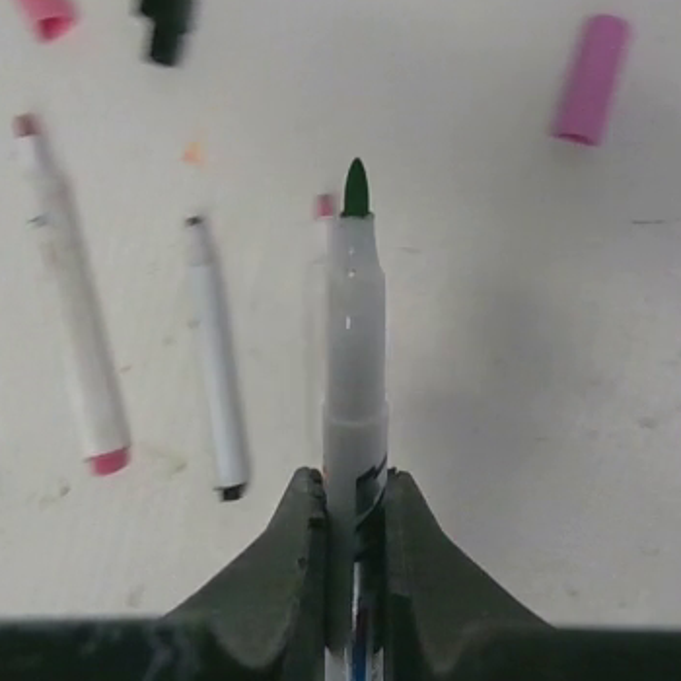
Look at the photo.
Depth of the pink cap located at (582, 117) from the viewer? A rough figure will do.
8 inches
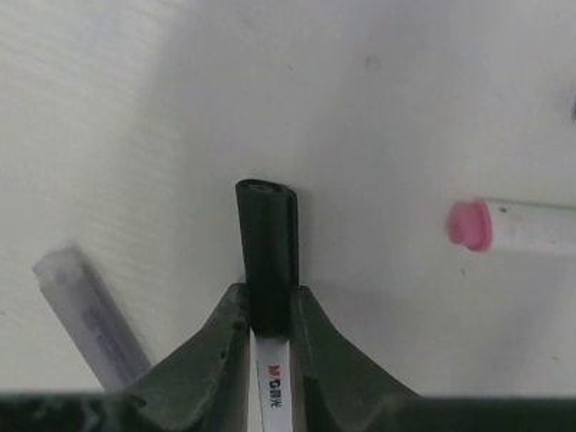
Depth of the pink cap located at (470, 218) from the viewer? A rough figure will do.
5 inches
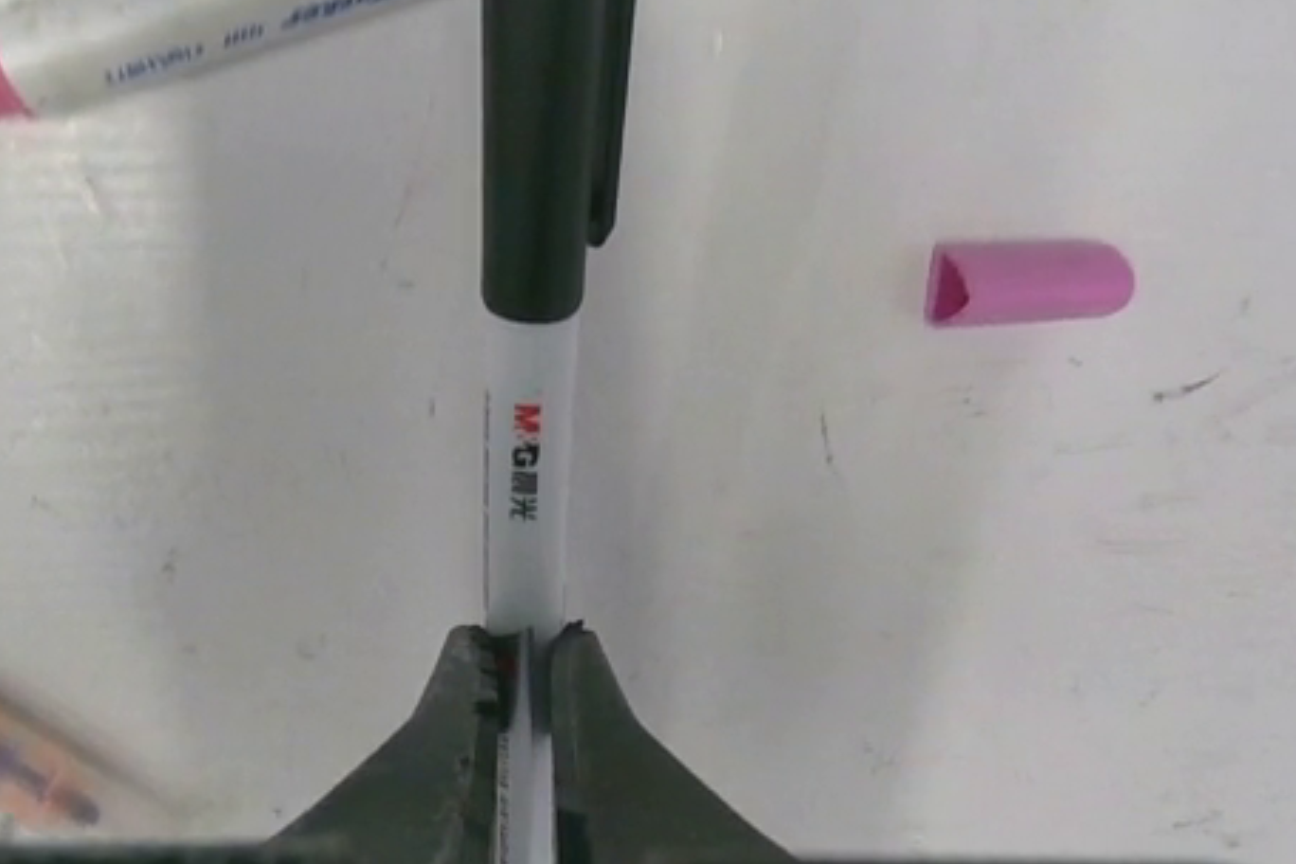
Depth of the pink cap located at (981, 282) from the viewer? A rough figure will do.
7 inches
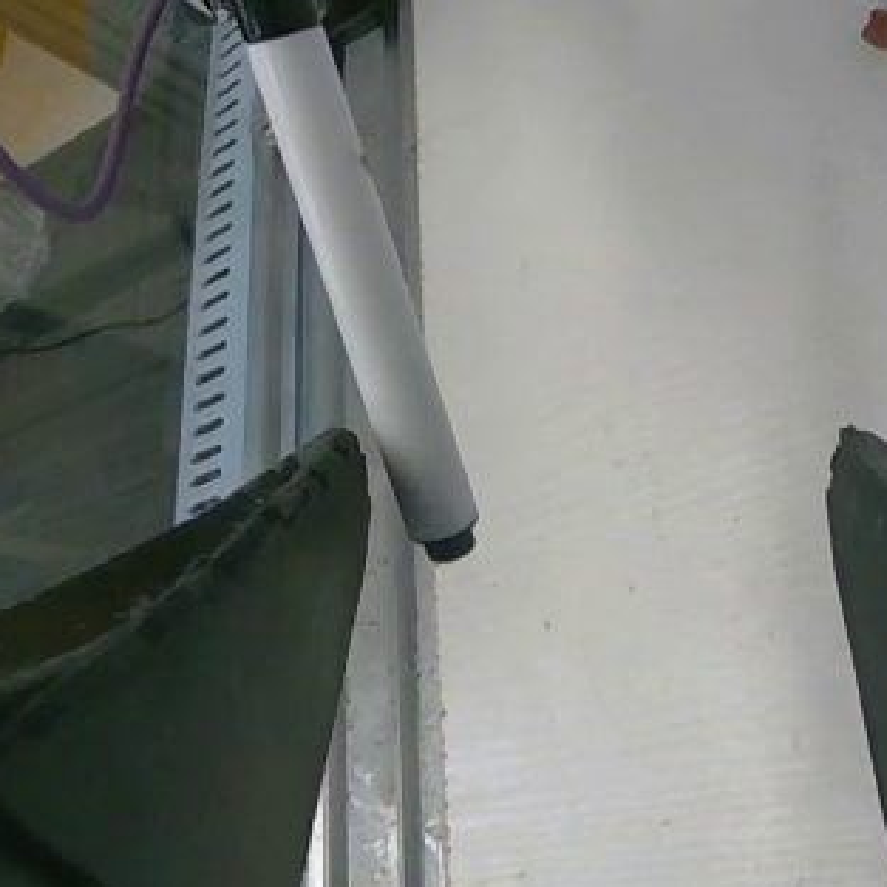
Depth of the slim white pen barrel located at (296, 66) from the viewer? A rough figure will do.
5 inches
